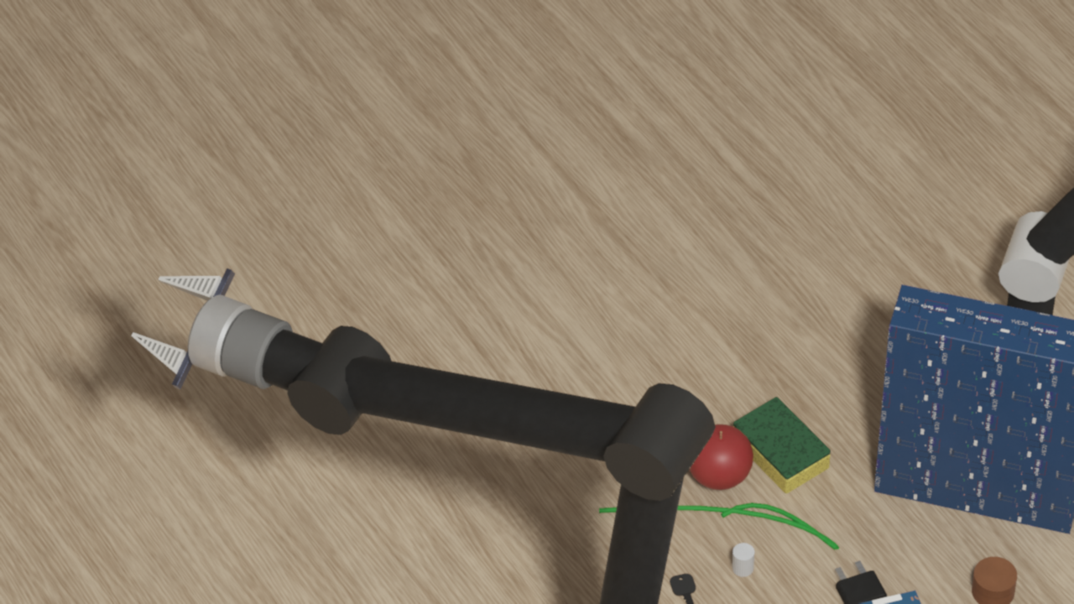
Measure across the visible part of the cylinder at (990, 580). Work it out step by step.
True size ≈ 4.2 cm
Endpoints: (973, 578), (1015, 583)
Apparent size = √((1015 − 973)² + (583 − 578)²) = 42 px
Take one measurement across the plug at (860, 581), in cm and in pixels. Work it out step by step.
True size ≈ 4.4 cm
Endpoints: (836, 588), (877, 577)
Apparent size = √((877 − 836)² + (588 − 577)²) = 42 px
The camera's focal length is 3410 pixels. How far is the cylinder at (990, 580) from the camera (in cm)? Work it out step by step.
Distance = focal length × true size ÷ apparent size = 3410 × 4.2 ÷ 42 = 341.0 cm
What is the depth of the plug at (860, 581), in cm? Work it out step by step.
Distance = focal length × true size ÷ apparent size = 3410 × 4.4 ÷ 42 = 357.2 cm
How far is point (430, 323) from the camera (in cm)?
373.0
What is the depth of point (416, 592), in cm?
349.6
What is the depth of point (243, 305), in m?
3.236
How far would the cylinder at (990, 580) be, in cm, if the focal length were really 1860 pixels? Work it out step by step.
Distance = focal length × true size ÷ apparent size = 1860 × 4.2 ÷ 42 = 186.0 cm
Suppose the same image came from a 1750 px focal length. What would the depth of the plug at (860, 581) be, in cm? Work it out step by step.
Distance = focal length × true size ÷ apparent size = 1750 × 4.4 ÷ 42 = 183.3 cm
